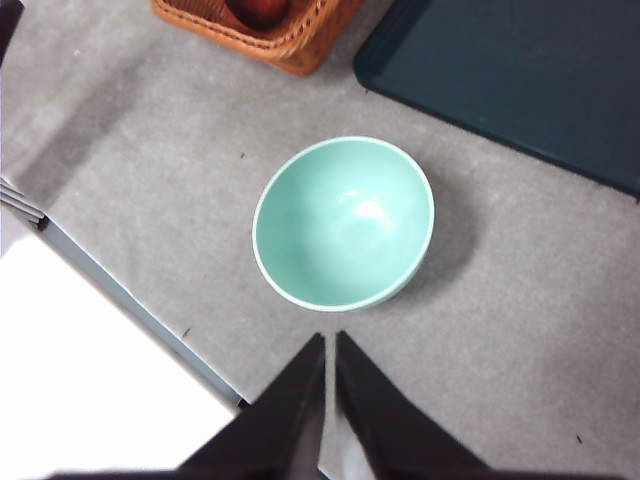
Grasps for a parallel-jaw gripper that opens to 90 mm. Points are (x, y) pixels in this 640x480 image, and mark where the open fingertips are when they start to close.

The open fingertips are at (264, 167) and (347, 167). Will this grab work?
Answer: No

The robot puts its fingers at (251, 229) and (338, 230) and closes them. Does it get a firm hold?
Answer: Yes

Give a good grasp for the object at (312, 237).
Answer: [[249, 228], [348, 209]]

